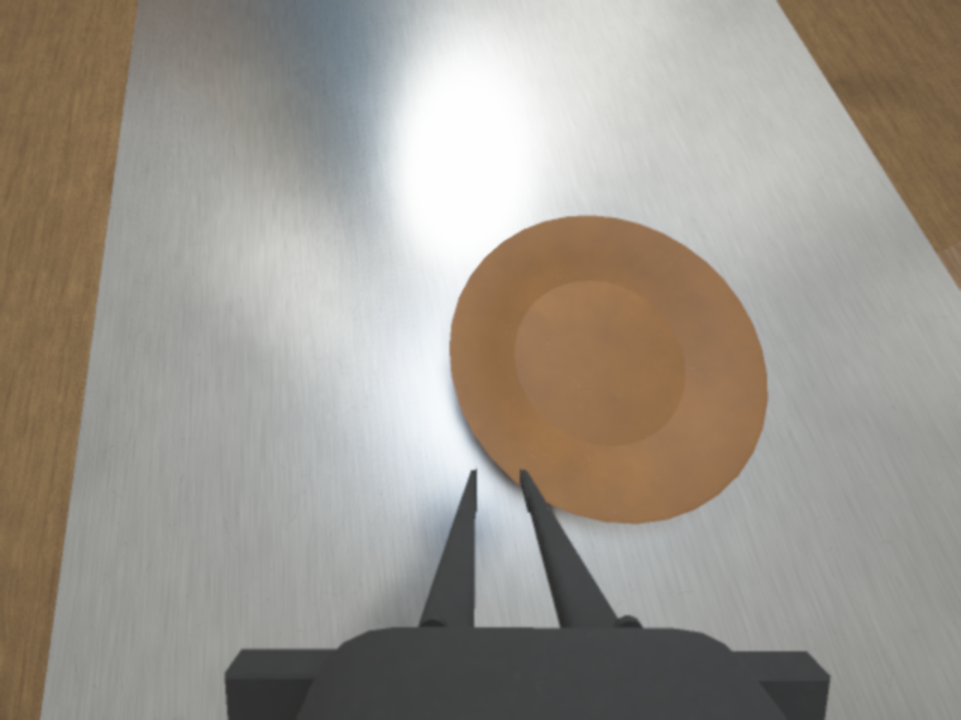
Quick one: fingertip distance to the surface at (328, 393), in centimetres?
16.8cm
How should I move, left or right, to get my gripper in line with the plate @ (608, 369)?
right
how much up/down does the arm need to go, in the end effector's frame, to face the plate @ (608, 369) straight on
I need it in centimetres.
up: 2.6cm
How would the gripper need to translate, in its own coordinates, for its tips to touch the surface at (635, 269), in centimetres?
right: 12.6cm, up: 10.7cm, forward: 17.2cm
